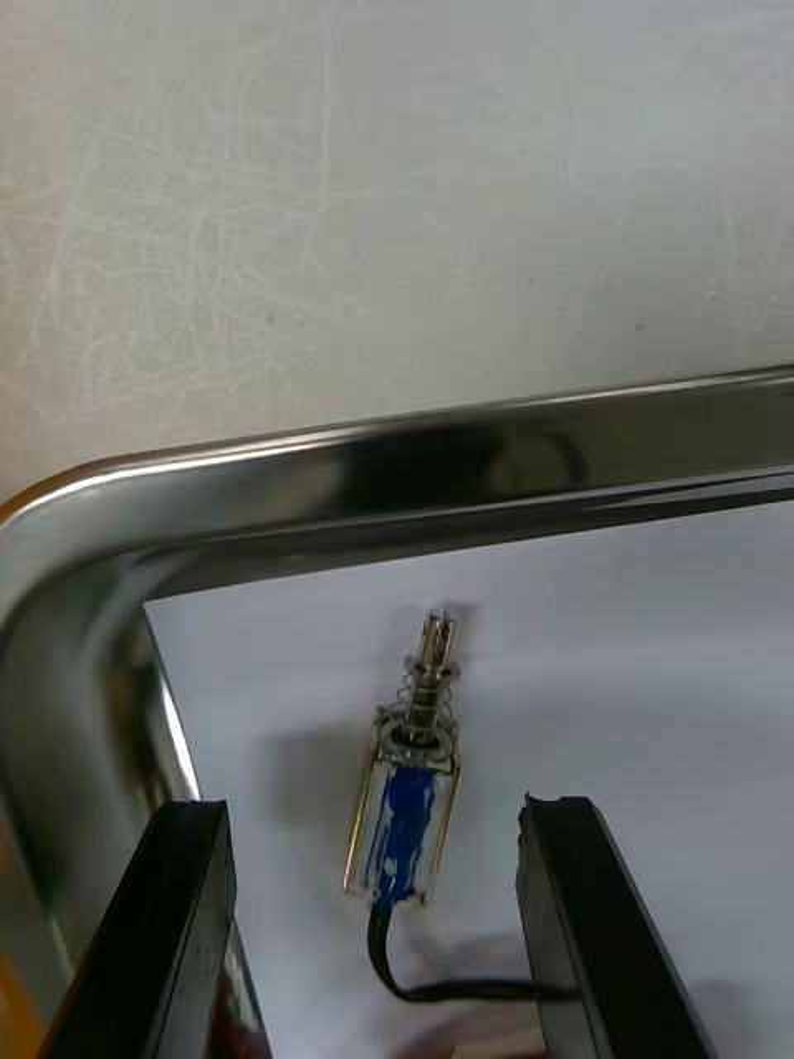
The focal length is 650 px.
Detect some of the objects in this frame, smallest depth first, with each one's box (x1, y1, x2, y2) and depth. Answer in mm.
silver metal tray: [0, 369, 794, 1018], 104 mm
small metal solenoid: [344, 612, 460, 908], 107 mm

